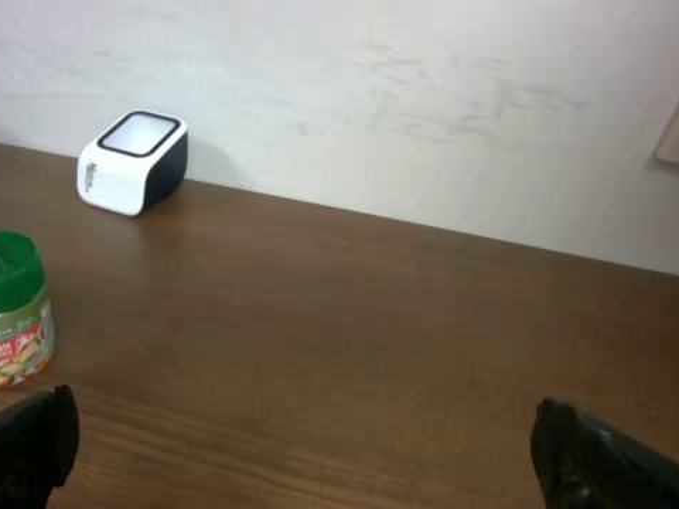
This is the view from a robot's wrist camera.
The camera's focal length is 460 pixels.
From the viewpoint of this photo, the surface at (313, 414) is 316 millimeters away.
From the viewpoint of this photo, the surface at (33, 355) is 279 millimeters away.
From the viewpoint of this photo, the surface at (379, 371) is 368 millimeters away.
From the viewpoint of this photo, the surface at (508, 436) is 339 millimeters away.
From the viewpoint of this photo, the surface at (355, 61) is 549 millimeters away.
